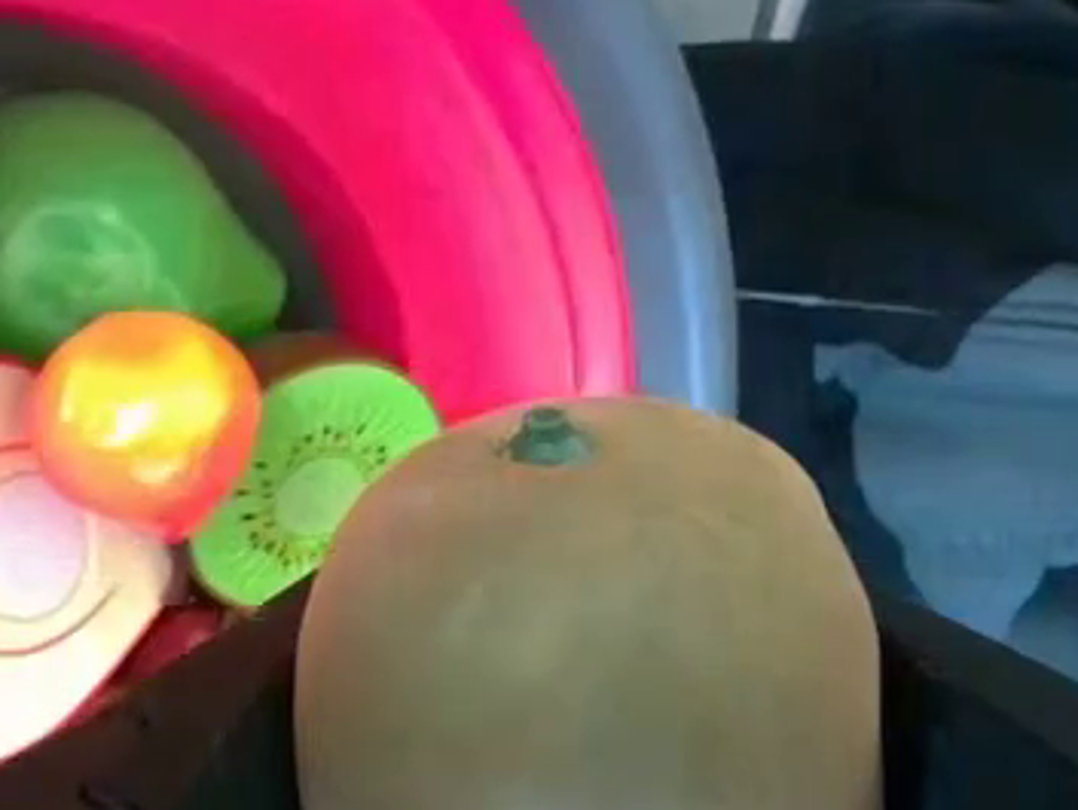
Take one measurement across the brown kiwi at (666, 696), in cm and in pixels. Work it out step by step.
True size ≈ 4.9 cm
Edges: (294, 696), (881, 696)
Apparent size = 881 - 294 = 587 px
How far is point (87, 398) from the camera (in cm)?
13.5
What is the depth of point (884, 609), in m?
0.09
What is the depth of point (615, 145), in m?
0.15
